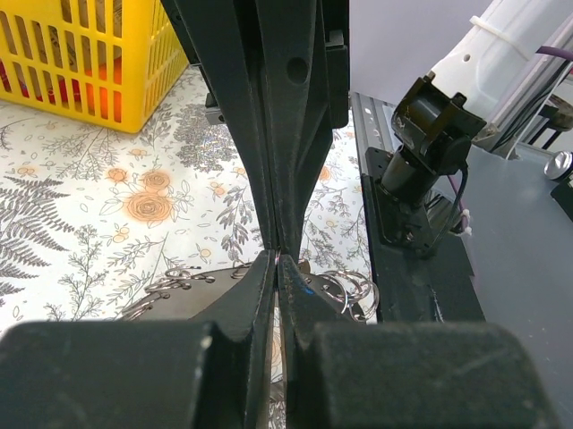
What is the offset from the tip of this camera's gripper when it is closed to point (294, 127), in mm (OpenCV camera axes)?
(7, -53, -13)

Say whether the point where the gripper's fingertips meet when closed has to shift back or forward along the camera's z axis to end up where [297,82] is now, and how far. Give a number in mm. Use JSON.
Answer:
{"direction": "back", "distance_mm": 18}

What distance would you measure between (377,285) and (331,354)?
0.341 metres

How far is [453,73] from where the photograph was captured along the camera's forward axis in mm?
348

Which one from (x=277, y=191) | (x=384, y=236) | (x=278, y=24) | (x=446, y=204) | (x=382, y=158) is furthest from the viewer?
(x=382, y=158)

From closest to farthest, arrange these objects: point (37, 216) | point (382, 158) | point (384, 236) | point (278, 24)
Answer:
point (278, 24) → point (37, 216) → point (384, 236) → point (382, 158)

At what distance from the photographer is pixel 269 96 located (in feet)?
0.435

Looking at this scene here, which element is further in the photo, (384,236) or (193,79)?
(193,79)

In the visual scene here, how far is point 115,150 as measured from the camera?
0.389 m

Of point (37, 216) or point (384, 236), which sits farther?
point (384, 236)

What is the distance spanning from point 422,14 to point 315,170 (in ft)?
1.828

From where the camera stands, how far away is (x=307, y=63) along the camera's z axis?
0.422 feet

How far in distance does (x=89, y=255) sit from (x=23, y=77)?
0.224 m

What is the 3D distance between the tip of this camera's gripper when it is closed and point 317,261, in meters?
0.210

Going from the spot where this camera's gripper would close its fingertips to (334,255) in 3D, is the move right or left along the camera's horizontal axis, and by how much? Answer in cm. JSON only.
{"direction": "right", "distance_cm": 5.9}

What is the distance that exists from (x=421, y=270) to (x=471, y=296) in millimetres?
59

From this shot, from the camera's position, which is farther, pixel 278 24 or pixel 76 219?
pixel 76 219

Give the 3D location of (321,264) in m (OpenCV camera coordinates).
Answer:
(0.043, 0.047, 0.354)

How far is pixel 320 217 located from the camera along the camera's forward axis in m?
0.403

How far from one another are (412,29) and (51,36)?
0.540m

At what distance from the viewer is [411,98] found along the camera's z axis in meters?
0.380

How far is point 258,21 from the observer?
0.130 metres

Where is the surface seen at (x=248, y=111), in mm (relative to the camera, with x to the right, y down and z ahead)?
(-12, -41, 136)

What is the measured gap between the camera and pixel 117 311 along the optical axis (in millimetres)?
265

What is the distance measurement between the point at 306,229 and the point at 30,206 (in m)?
0.263

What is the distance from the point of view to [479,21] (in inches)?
12.90

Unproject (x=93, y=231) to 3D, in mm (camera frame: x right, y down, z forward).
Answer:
(-165, 12, 309)
